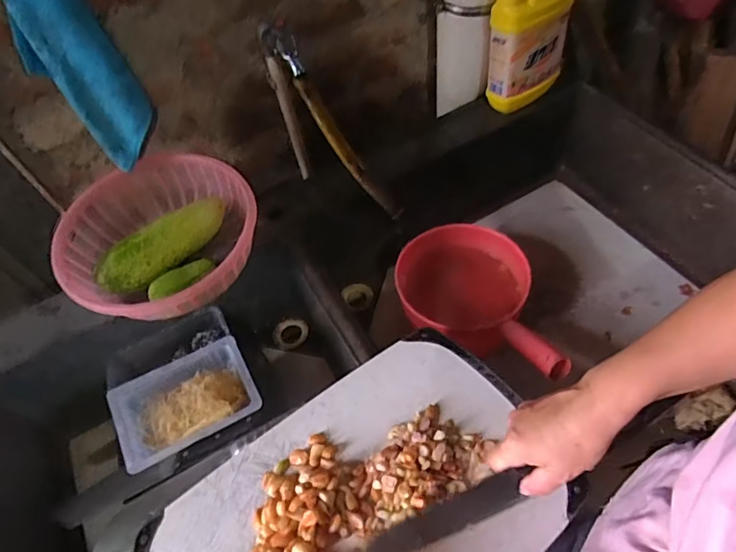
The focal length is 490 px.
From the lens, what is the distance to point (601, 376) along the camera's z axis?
373 mm

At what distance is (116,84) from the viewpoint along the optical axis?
24.98 inches

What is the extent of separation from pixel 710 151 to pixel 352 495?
4.015ft

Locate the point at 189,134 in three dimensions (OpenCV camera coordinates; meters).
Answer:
(-0.274, -0.219, 0.772)

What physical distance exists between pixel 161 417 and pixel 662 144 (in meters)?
0.846

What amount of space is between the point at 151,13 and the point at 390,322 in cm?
58.7

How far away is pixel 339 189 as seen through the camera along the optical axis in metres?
0.834

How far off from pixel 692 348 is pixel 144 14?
0.704m

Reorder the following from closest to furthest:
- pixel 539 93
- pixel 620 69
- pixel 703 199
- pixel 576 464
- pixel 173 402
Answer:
pixel 576 464, pixel 173 402, pixel 703 199, pixel 539 93, pixel 620 69

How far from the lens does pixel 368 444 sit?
21.57 inches

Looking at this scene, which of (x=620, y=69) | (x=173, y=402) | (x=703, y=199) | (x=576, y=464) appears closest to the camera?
(x=576, y=464)

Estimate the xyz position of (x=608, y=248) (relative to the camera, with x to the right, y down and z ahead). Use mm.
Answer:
(438, -50, 870)

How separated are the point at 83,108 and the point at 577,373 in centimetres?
78.7

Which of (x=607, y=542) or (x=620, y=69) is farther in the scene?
(x=620, y=69)

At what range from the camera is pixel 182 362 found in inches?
25.81

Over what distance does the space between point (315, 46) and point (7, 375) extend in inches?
26.75

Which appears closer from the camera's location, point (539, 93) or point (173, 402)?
point (173, 402)

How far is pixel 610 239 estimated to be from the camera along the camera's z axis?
0.882 m

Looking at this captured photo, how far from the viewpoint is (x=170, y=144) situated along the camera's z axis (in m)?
0.762

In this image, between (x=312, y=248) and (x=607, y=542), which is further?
(x=312, y=248)

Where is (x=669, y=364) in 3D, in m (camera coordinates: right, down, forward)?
(0.227, 0.067, 0.356)

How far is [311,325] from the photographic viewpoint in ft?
2.735

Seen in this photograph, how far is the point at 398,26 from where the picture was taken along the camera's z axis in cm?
84.3
